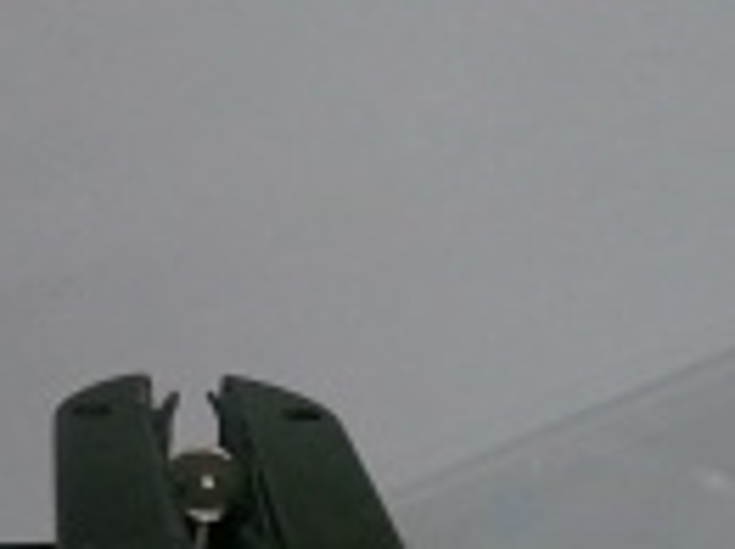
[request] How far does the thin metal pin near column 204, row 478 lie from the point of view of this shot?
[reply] 3.8 inches.
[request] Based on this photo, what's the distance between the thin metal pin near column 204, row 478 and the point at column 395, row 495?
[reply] 2.8 inches.
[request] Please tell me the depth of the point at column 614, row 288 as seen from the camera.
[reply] 7.4 inches.
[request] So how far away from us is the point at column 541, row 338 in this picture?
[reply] 7.2 inches.
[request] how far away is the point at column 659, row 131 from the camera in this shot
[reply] 8.1 inches.
